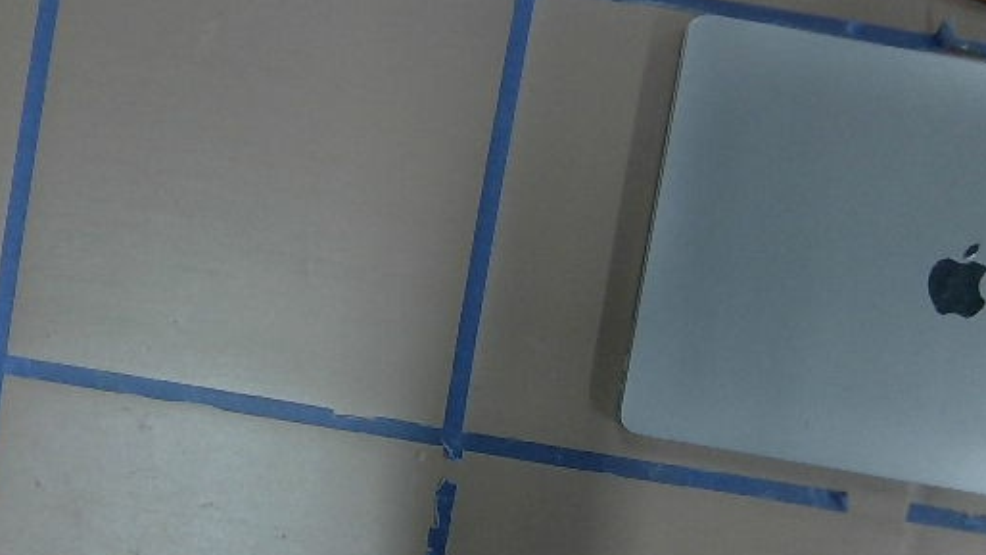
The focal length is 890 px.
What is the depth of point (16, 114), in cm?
46.3
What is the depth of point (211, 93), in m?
0.462
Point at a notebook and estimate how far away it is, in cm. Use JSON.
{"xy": [804, 237], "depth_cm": 45.0}
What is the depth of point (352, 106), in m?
0.461
